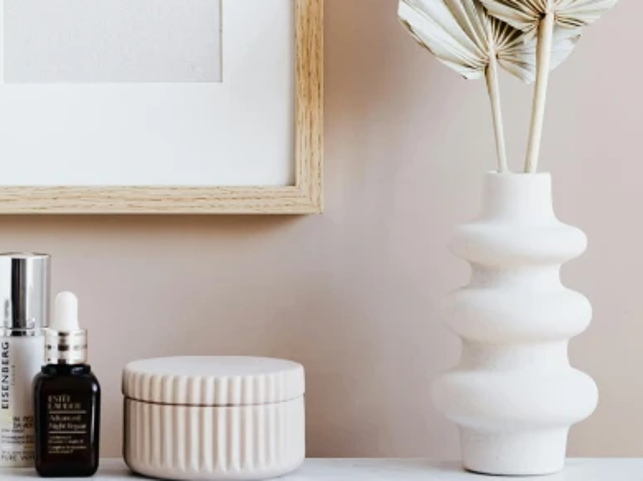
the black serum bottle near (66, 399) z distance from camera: 118 cm
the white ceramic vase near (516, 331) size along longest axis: 17 cm
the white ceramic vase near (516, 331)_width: 8 cm
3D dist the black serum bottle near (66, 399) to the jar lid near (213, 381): 8 cm
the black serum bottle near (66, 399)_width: 4 cm
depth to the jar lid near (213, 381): 117 cm
